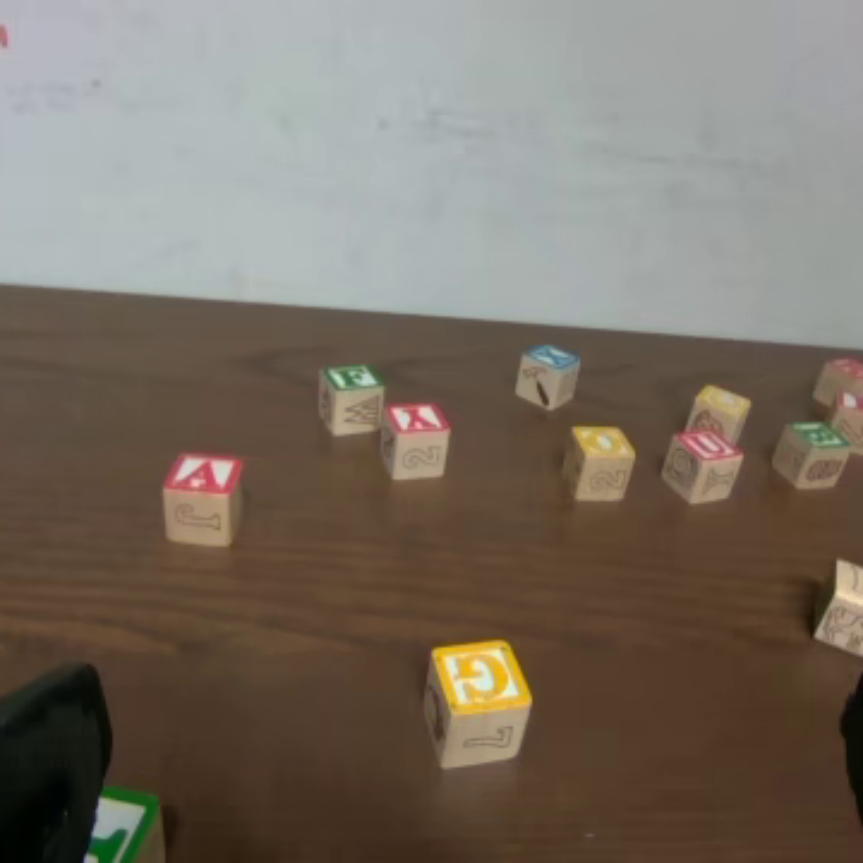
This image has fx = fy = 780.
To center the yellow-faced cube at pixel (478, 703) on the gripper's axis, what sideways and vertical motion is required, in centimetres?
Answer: It's 0.3cm to the right and 12.9cm down in the gripper's frame.
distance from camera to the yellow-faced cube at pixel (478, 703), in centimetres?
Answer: 26.8cm, roughly.
